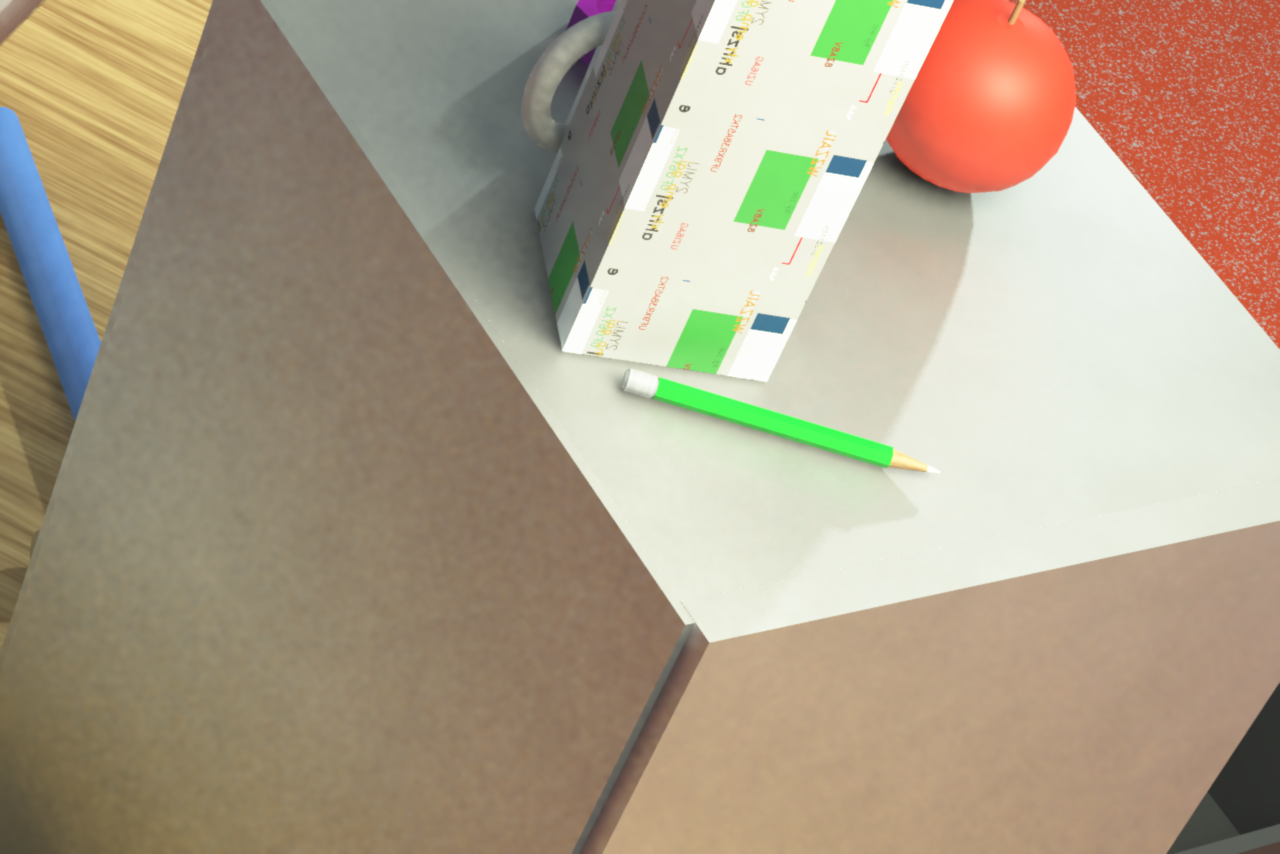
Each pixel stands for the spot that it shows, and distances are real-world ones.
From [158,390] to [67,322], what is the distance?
446 mm

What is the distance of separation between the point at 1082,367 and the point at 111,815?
1.460ft

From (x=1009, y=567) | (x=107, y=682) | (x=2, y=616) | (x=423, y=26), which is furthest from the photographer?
(x=2, y=616)

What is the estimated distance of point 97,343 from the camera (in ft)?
5.996

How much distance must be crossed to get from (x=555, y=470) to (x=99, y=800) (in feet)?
1.256

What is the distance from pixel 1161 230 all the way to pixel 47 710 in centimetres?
49.5

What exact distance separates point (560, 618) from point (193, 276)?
248mm

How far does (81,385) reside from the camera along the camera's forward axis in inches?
71.04

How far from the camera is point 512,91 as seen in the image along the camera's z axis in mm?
1306

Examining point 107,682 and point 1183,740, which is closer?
point 1183,740

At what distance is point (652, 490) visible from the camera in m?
1.177

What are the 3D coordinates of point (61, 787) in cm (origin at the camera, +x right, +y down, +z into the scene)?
(-23.7, 14.8, 151.4)

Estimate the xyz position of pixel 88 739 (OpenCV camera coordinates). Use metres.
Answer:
(-0.222, 0.126, 1.488)

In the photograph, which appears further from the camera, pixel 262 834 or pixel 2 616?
pixel 2 616

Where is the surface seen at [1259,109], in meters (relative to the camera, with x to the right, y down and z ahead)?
(0.598, -0.307, 3.574)

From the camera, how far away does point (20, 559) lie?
173.8cm

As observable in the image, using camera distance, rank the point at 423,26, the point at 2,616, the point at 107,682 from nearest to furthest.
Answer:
1. the point at 423,26
2. the point at 107,682
3. the point at 2,616

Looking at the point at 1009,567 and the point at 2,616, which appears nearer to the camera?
the point at 1009,567

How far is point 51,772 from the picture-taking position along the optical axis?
59.85 inches

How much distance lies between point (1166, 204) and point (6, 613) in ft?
6.179

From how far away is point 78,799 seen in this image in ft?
4.931

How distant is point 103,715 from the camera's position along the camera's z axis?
4.835 ft

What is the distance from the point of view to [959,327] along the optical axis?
4.245 feet
